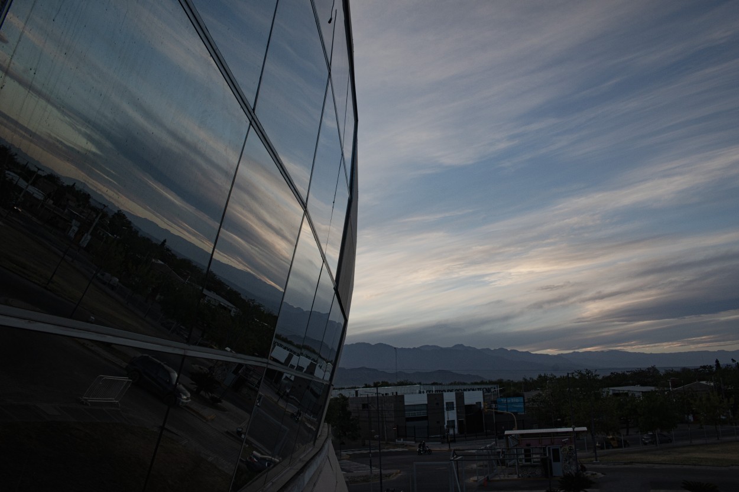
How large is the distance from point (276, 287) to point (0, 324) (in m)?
3.06

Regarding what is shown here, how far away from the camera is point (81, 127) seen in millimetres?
1779

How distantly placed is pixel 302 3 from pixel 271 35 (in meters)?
1.15

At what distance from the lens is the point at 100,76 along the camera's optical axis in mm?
1818

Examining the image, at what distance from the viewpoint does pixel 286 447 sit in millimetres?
6004

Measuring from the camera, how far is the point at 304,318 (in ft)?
21.1

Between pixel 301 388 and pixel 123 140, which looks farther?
pixel 301 388

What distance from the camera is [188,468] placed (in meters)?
2.92

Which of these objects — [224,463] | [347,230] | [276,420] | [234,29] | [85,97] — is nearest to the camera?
[85,97]

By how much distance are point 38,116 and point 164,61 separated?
77 cm

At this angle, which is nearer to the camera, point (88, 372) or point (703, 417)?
point (88, 372)

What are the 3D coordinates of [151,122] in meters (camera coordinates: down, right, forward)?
(-0.47, -0.83, 2.17)

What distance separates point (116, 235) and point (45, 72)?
640 millimetres

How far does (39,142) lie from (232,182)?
1559 mm

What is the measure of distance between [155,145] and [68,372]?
90 centimetres

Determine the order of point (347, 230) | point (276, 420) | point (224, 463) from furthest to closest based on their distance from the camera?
point (347, 230), point (276, 420), point (224, 463)

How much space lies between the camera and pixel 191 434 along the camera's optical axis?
298 cm

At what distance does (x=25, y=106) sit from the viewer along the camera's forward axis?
1.54m

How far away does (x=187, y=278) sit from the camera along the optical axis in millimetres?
2729

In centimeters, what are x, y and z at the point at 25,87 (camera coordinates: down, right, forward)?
(-43, -92, 154)

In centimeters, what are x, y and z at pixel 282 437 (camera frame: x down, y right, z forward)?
(191, -86, 569)

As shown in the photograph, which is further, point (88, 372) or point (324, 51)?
point (324, 51)

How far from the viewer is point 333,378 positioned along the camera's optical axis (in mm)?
13625
